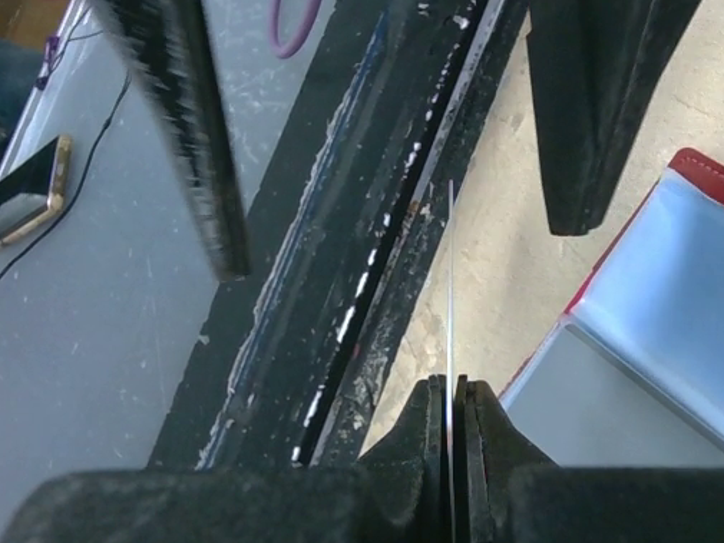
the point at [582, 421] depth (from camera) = 0.213 meters
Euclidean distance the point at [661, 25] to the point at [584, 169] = 0.034 meters
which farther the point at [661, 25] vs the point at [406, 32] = the point at [406, 32]
